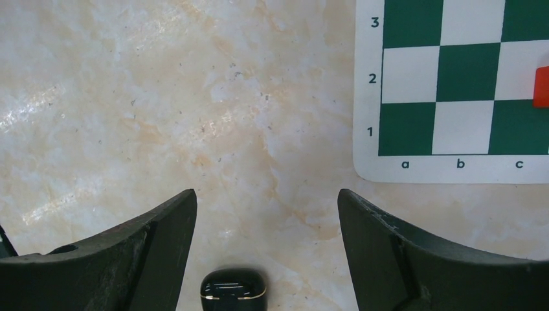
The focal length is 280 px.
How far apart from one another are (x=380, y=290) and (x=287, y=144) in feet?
0.437

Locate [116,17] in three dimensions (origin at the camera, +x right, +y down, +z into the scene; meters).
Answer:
(-0.121, -0.107, 0.213)

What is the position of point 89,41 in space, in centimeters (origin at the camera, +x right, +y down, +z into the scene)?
(-14.7, -9.2, 21.9)

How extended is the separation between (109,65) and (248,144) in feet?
0.420

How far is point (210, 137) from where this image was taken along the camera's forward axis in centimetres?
21.8

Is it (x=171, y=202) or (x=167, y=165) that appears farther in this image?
(x=167, y=165)

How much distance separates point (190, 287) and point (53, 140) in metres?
0.173

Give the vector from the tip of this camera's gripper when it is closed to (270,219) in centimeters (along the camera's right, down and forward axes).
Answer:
(0.0, 2.9, 7.4)

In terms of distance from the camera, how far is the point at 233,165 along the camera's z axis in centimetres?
22.0

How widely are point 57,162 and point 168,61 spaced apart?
0.134 m

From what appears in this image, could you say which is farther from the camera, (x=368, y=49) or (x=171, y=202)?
(x=368, y=49)

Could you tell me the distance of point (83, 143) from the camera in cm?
23.4

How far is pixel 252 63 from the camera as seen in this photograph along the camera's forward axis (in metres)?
0.205

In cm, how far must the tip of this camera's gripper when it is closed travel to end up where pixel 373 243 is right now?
6.5

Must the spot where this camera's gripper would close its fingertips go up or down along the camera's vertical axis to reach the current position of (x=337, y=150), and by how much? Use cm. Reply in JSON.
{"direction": "up", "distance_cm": 2.5}

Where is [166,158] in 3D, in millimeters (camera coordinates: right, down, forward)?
(-87, 1, 226)

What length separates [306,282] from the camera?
0.228m

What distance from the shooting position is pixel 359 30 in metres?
0.191

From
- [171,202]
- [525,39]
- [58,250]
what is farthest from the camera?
[525,39]

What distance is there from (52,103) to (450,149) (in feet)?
1.030

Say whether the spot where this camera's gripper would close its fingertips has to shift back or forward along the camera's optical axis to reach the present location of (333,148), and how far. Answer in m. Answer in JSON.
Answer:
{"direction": "forward", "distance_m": 0.059}

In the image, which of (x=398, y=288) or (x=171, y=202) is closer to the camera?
(x=398, y=288)

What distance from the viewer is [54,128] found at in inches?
9.26

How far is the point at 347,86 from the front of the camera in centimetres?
19.9

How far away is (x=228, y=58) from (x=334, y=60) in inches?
3.02

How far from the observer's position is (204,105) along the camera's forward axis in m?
0.215

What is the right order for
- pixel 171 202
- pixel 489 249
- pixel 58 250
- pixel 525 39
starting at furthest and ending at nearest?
pixel 489 249 → pixel 525 39 → pixel 171 202 → pixel 58 250
